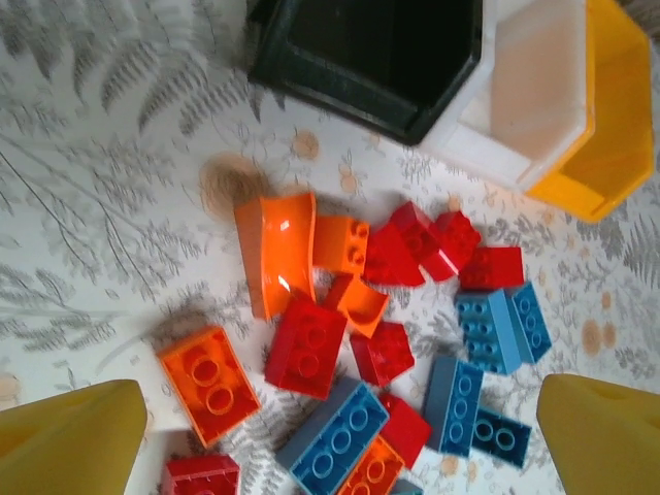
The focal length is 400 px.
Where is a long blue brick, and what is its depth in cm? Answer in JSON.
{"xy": [335, 438], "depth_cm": 23.4}
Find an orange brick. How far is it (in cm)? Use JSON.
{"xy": [208, 385], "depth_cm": 19.5}
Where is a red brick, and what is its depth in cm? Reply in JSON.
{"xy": [306, 345], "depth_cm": 22.2}
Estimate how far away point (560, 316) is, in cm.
39.9
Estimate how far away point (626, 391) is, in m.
0.080
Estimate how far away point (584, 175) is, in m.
0.404
